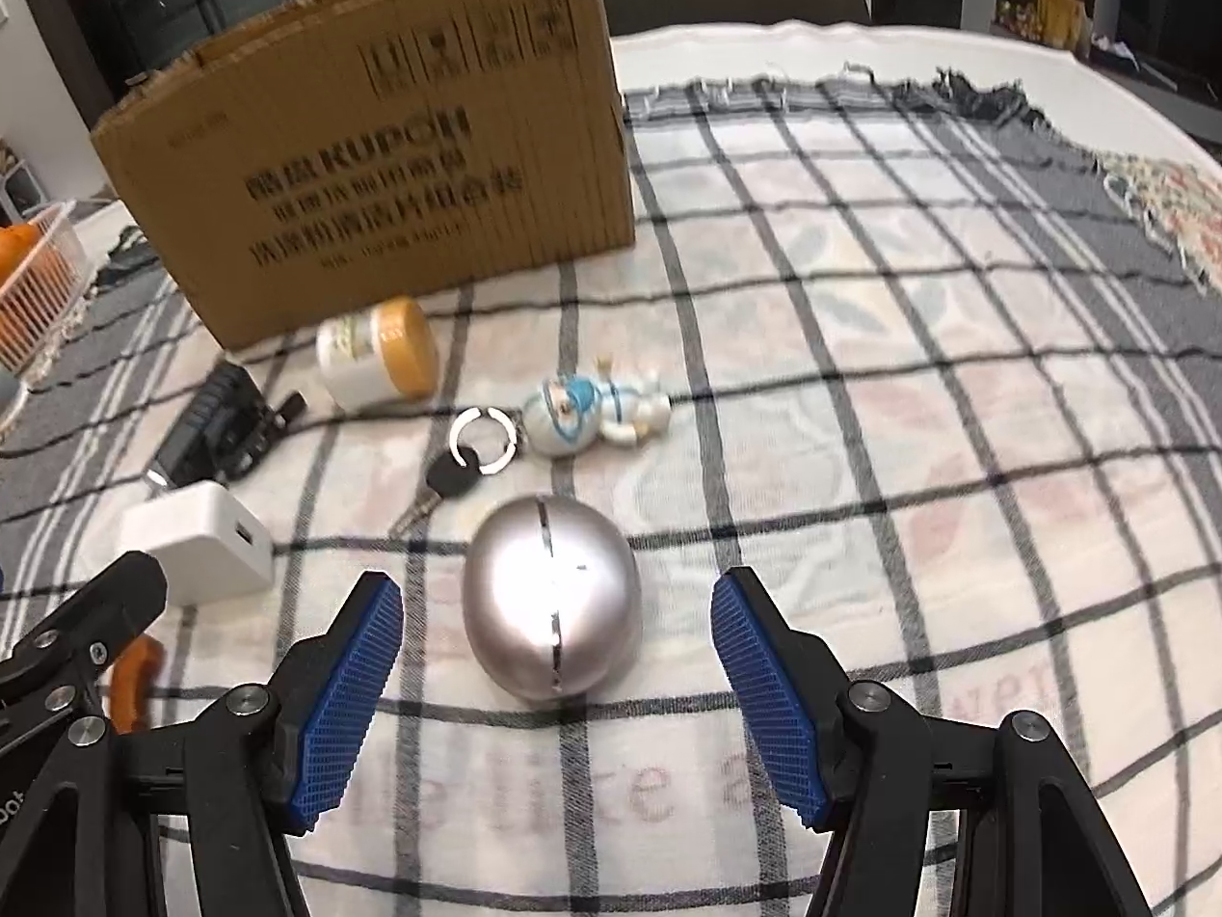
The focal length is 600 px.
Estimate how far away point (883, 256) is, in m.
0.25
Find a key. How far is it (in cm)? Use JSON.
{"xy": [446, 478], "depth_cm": 21.6}
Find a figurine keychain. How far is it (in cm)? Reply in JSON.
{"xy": [570, 413], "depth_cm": 20.0}
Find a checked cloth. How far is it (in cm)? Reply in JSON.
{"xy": [1003, 461], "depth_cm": 17.6}
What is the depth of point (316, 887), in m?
0.13
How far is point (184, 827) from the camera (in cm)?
14.6
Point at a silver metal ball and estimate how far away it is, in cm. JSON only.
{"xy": [553, 587], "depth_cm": 15.6}
